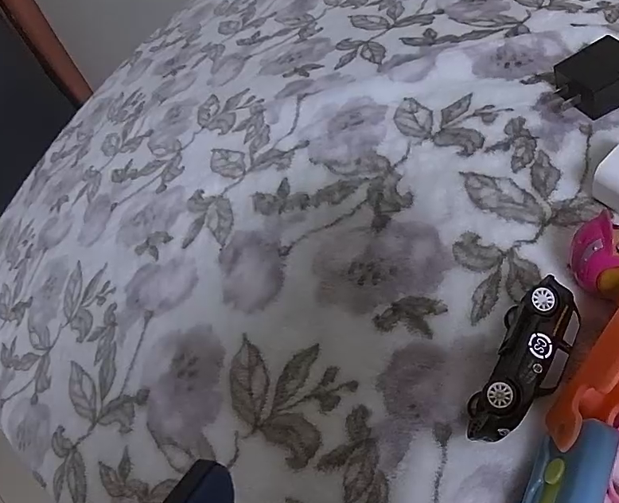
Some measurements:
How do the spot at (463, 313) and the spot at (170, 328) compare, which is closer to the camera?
The spot at (463, 313), it seems.
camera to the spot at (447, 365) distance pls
Somewhere near 20.9 centimeters.
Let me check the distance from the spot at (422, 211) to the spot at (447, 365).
I'd say 9.3 centimeters.
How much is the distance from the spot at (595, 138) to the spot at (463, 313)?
They're about 13.7 centimeters apart.
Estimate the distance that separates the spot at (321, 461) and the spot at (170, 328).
The distance is about 13.8 centimeters.
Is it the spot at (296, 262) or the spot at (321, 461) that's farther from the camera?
Farther: the spot at (296, 262)
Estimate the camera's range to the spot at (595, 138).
Looks like 24.6 centimeters.
